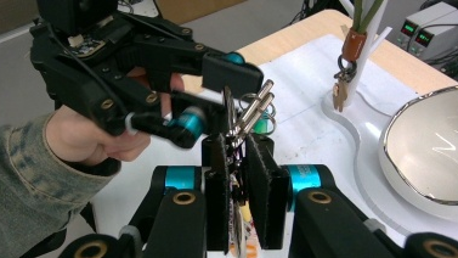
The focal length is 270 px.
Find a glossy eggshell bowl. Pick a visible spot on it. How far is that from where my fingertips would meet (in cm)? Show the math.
Where the fingertips would meet: at (228, 161), depth ≈ 11.2 cm
Glossy eggshell bowl: at (423, 135), depth ≈ 31.2 cm
Forward = object depth - fingertip depth = 31.2 - 11.2 = 20.0 cm
Right of the fingertips ≈ 24.9 cm
Down from the fingertips ≈ -1.8 cm
Straight-line distance = √(forward² + right² + down²) = √(20.0² + 24.9² + (-1.8)²) = 32.0 cm
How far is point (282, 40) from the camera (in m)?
0.548
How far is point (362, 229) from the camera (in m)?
0.058
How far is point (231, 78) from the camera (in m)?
0.170
